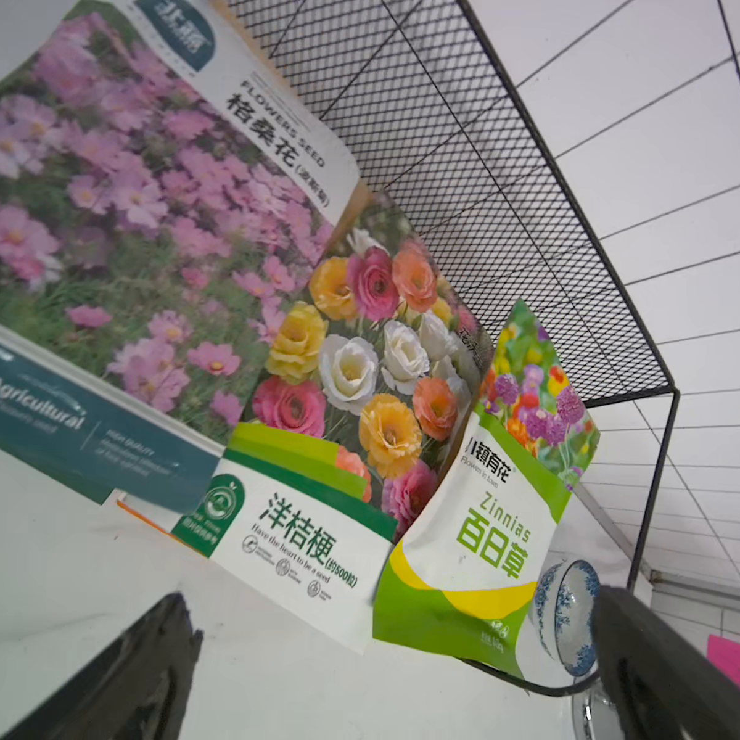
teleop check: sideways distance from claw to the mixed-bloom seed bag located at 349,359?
Left by 0.012 metres.

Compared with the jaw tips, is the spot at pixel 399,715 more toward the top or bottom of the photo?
Bottom.

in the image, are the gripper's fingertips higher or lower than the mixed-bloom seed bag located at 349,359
Lower.

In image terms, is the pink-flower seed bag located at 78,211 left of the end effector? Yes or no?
Yes.

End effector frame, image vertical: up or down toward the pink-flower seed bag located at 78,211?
Up.

